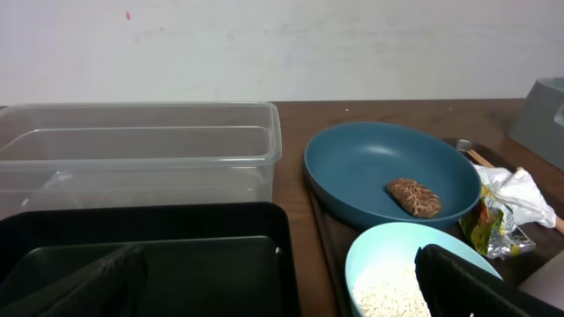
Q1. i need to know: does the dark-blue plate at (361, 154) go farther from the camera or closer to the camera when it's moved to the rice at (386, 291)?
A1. closer

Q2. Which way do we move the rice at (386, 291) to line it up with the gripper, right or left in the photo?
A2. left

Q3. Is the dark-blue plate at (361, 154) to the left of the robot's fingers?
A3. no

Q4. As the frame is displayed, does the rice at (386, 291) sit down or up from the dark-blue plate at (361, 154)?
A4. down

